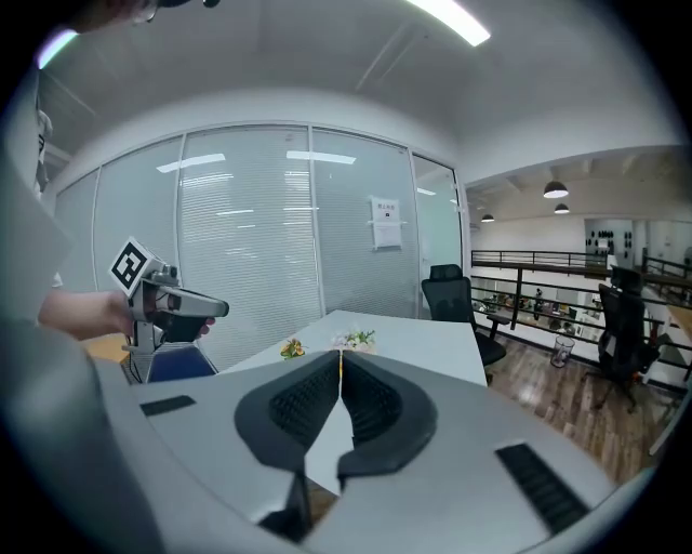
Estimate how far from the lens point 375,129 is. About 1.38 m
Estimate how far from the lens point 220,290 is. About 1.04 m
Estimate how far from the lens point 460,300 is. About 1.38 m
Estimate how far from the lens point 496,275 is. About 2.77 m
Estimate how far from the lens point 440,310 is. About 1.40 m
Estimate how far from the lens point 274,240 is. About 1.16 m
